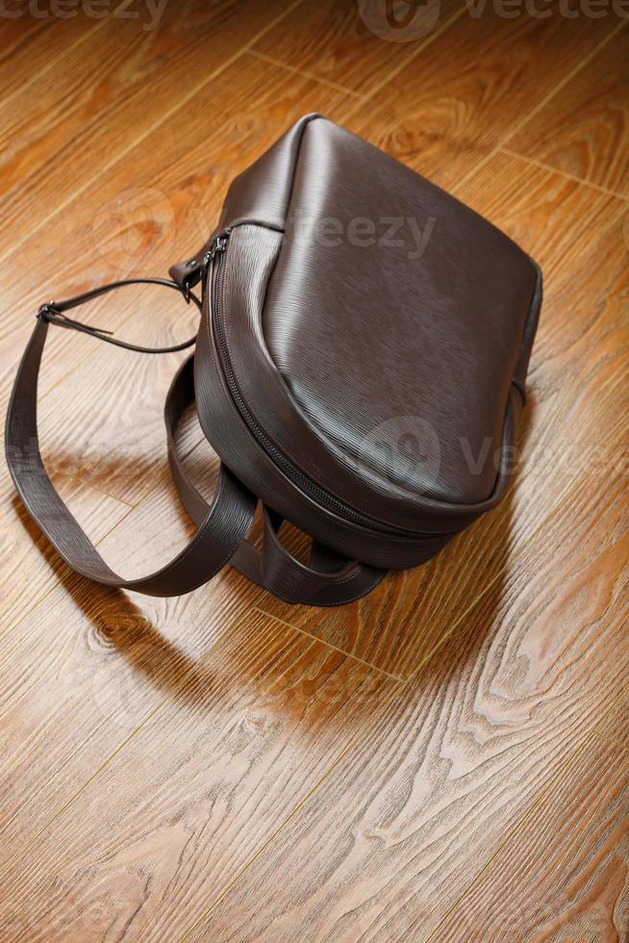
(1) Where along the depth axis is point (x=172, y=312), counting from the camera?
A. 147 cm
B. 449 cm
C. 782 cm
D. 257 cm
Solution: A
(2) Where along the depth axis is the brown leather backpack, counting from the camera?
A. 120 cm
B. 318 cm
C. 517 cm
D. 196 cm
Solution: A
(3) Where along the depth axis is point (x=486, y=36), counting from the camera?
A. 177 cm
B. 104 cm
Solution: A
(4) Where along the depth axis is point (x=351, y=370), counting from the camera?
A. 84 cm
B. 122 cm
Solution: B
